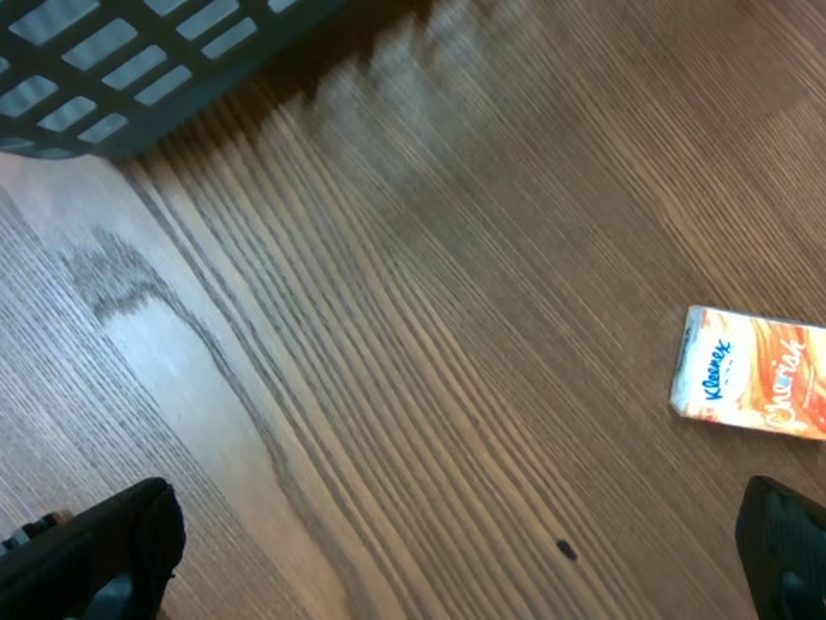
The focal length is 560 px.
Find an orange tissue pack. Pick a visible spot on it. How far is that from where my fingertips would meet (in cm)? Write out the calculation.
Where the fingertips would meet: pixel (455, 509), depth ≈ 9.5 cm
Orange tissue pack: pixel (763, 378), depth ≈ 25.3 cm
Forward = object depth − fingertip depth = 25.3 − 9.5 = 15.8 cm
Right of the fingertips ≈ 13.9 cm
Down from the fingertips ≈ -0.3 cm
Distance = √(forward² + right² + down²) = √(15.8² + 13.9² + (-0.3)²) = 21.0 cm
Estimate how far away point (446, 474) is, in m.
0.29
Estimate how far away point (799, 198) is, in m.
0.28
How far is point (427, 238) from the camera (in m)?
0.29
